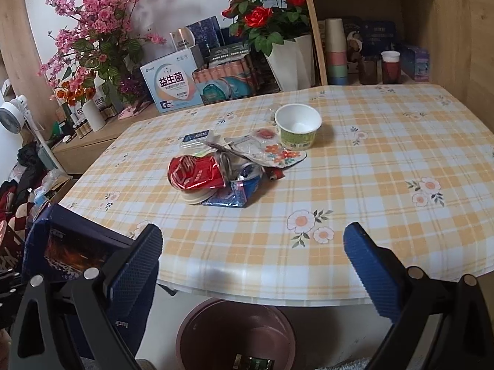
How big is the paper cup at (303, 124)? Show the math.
True span: about 8.4 cm
Endpoints: (277, 130), (322, 121)
Span in the image = sqrt((322 - 277)^2 + (130 - 121)^2) = 46 px
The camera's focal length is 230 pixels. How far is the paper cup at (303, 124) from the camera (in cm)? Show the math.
Distance from the camera = focal length * true span / span in the image = 230 * 8.4 / 46 = 42.0 cm
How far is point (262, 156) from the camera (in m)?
0.415
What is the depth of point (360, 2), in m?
0.682
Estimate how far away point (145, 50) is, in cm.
106.3
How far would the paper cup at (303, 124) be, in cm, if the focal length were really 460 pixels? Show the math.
Distance from the camera = focal length * true span / span in the image = 460 * 8.4 / 46 = 84.0 cm
